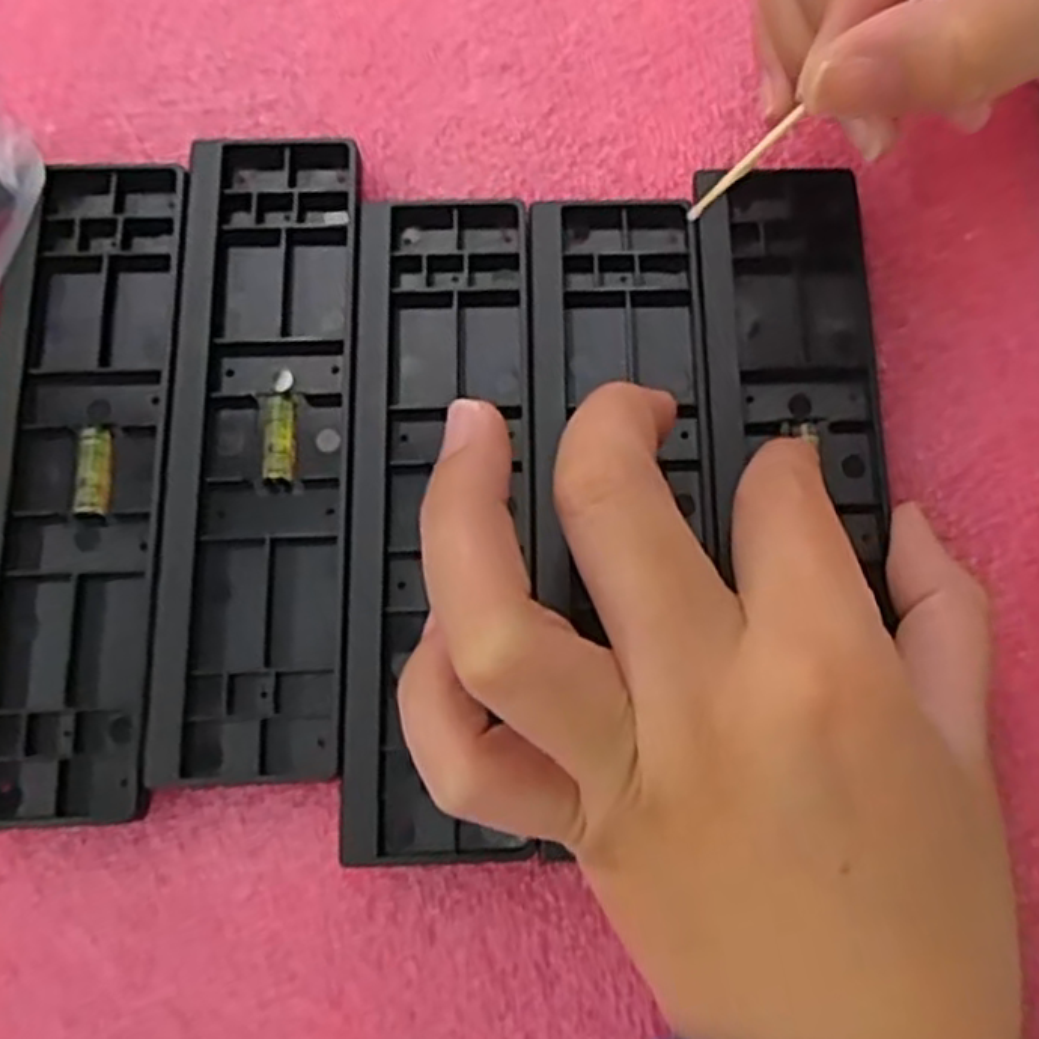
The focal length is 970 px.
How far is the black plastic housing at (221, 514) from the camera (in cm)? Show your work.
Edges: (266, 143), (242, 782)
True size ≈ 15.4 cm
Apparent size = √((266 − 242)² + (782 − 143)²) = 639 px
Distance = focal length × true size / apparent size = 970 × 15.4 / 639 = 23.4 cm
